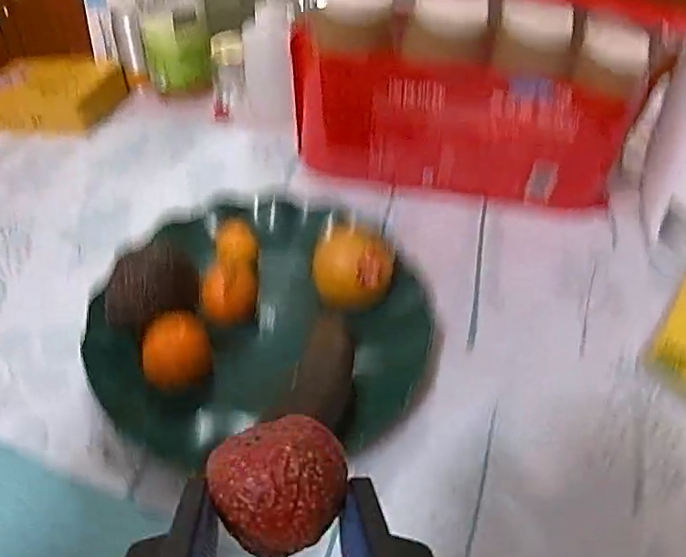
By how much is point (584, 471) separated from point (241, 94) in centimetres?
49.9

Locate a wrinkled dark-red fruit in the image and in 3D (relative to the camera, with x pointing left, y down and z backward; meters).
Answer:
(278, 492), at (0.012, 0.043, -0.105)

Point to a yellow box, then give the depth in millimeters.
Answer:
(47,106), 547 millimeters

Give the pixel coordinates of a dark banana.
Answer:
[319,367]

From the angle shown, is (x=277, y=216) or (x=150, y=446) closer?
(x=150, y=446)

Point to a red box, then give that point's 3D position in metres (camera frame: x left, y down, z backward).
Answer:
(458, 131), at (-0.094, -0.120, -0.438)

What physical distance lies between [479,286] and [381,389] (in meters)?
0.138

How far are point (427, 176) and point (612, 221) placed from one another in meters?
0.193

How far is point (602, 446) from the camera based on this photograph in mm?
346

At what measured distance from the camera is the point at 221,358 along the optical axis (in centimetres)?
37.4

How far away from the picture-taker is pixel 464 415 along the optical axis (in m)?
0.360

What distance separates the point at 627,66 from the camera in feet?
1.206

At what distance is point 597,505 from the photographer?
0.317m

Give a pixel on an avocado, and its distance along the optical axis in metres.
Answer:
(150,285), 0.356 metres

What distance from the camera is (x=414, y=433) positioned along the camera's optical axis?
35.0cm

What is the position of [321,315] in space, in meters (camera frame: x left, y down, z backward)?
(0.015, 0.025, -0.376)

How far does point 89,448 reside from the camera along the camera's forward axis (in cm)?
32.8

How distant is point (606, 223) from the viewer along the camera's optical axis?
0.501m

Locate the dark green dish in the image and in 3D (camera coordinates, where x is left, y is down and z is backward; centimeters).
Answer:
[403,350], at (-4.1, 4.7, -37.1)

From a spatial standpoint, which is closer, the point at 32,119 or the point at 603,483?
the point at 603,483

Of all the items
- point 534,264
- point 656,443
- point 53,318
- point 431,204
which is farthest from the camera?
point 431,204

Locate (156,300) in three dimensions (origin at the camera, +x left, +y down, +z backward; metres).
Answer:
(0.123, 0.014, -0.357)
